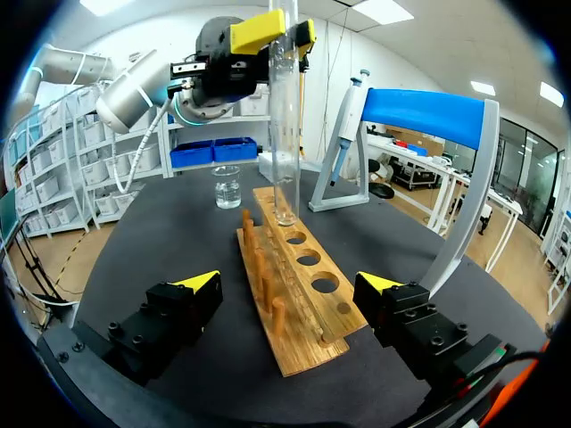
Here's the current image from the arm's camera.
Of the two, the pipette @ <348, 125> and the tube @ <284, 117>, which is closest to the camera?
The tube
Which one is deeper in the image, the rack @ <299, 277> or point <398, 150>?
Point <398, 150>
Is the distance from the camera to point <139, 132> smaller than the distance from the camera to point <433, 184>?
Yep
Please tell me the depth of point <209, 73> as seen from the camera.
About 13.5 centimetres
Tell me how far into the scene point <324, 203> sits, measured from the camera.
About 41.3 centimetres
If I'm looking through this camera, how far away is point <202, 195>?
About 46.7 centimetres
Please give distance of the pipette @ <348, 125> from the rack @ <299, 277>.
About 26.2 centimetres
